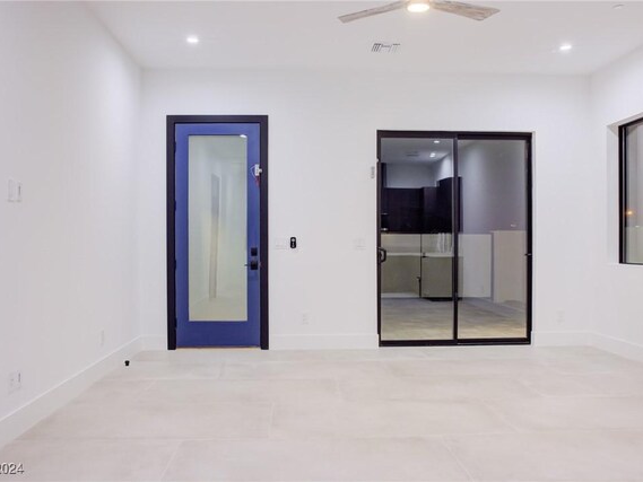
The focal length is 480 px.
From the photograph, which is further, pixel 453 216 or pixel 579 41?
pixel 453 216

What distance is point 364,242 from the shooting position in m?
4.82

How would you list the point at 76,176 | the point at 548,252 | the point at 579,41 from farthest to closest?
the point at 548,252
the point at 579,41
the point at 76,176

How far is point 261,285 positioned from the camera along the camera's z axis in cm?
473

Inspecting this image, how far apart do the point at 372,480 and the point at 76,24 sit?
3.45m

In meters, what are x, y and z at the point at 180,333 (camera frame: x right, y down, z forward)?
(-1.40, 0.92, 4.76)

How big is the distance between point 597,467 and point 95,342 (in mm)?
3352

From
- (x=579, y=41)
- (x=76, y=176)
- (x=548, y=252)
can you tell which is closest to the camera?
(x=76, y=176)

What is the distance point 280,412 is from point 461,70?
3711 millimetres

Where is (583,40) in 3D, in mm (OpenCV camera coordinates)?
(2225, -1707, 4073)

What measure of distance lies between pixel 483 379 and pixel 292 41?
317cm

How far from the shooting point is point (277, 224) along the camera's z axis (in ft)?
15.6

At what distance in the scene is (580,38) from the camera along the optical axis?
4.05 m

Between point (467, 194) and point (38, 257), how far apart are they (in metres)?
4.02

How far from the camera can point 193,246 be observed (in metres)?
4.78

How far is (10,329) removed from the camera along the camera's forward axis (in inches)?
101

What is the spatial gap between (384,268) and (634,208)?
2.65m

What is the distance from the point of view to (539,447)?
2480mm

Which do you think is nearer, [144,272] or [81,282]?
[81,282]

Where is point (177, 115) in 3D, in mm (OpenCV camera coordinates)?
(-1414, -1236, 4725)

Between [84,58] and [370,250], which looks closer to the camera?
[84,58]

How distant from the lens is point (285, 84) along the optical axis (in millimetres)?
4789

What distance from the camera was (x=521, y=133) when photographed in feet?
16.4
